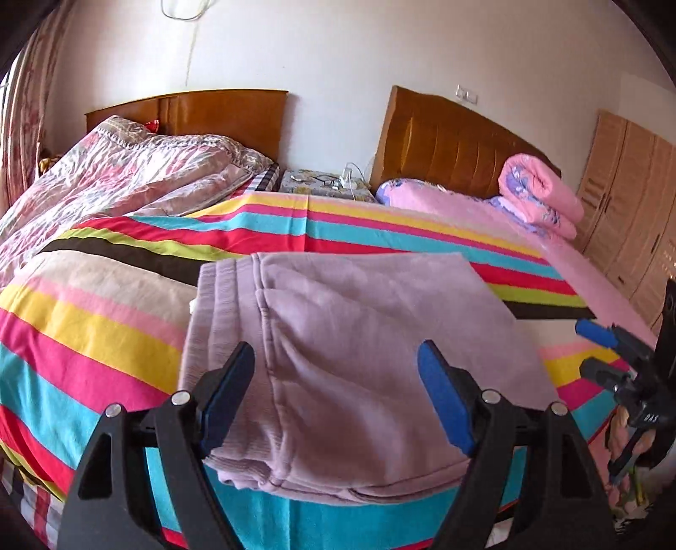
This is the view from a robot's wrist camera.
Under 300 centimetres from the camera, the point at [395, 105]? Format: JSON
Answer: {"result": true}
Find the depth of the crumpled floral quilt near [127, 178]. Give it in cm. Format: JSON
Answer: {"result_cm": 88.8}
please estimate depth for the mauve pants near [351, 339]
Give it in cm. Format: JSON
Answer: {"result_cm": 18.4}
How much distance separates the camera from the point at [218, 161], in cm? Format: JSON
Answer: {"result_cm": 107.5}
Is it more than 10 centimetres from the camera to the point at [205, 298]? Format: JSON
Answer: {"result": true}
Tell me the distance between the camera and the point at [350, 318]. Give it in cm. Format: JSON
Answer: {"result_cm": 19.6}
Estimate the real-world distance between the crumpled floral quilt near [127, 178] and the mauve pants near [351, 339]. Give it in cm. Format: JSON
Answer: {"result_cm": 135.1}
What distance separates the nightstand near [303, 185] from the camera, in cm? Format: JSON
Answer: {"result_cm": 128.2}
